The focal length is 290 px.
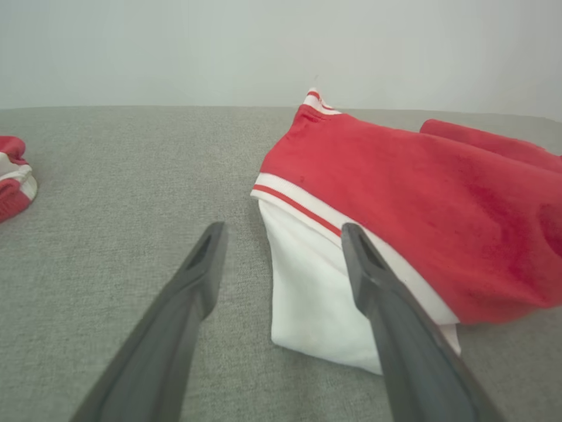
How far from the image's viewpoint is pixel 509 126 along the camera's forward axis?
16.89 inches

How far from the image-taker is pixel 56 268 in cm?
15.4

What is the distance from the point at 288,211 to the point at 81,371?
12.7 centimetres

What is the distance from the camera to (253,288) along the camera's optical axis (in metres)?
0.16

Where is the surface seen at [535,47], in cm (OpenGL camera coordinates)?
(57.9, 37.3, -63.6)

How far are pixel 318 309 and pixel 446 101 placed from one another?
71.2 centimetres

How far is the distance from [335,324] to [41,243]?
0.587ft

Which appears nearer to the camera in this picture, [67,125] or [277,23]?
[67,125]

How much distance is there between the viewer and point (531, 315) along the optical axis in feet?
0.55

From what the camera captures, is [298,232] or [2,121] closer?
[298,232]

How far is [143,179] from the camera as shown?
0.22 meters

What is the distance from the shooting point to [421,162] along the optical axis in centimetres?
16.6

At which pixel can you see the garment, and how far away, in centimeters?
(425, 205), 15.4 centimeters

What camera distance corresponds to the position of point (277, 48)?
519mm

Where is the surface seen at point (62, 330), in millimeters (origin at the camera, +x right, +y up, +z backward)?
(-107, -58, -131)

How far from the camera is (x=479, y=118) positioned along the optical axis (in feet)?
1.46

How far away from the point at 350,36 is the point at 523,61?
447mm

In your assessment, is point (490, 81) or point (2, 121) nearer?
point (2, 121)
